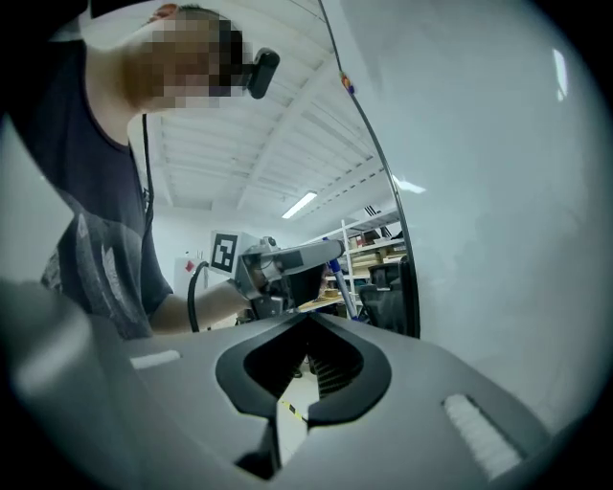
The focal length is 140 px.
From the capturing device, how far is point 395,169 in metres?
0.22

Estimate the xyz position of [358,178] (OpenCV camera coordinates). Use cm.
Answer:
(88.0, -110.8, 234.4)

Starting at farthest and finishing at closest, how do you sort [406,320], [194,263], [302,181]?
[302,181] > [194,263] > [406,320]

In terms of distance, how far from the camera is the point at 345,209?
3.06 meters

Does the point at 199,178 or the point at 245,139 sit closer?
the point at 245,139

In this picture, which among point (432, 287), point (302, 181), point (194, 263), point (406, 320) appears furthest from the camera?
point (302, 181)

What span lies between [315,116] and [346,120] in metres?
0.37

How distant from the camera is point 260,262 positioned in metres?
0.18

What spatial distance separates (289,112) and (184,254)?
9.480ft

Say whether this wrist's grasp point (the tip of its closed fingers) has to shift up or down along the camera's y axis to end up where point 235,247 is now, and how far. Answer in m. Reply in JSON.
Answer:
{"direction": "up", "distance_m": 0.046}

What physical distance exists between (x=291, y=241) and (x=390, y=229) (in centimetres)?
349.8

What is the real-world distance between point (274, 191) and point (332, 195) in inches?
46.73

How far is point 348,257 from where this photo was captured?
2214 mm

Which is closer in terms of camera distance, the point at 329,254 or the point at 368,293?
the point at 329,254

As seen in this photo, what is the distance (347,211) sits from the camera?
120.73 inches

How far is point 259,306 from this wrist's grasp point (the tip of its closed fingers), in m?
0.11

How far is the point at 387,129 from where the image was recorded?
0.647 ft

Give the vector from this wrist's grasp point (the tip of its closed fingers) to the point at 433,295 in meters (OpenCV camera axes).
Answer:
(0.174, 0.018, 0.046)

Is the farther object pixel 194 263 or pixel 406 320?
pixel 194 263

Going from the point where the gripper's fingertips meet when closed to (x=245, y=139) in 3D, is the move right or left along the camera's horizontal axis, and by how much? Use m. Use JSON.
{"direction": "left", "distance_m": 0.794}

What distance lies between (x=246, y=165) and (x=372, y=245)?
2.23 meters

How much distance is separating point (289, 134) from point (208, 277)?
2.70 metres

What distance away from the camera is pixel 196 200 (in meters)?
2.65

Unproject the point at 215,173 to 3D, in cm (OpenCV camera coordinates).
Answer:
(-152.2, -113.0, 204.3)

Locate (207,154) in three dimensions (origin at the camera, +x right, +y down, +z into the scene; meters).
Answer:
(-1.431, -1.244, 1.640)

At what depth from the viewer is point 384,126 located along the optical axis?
0.20 meters

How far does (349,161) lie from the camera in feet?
7.02
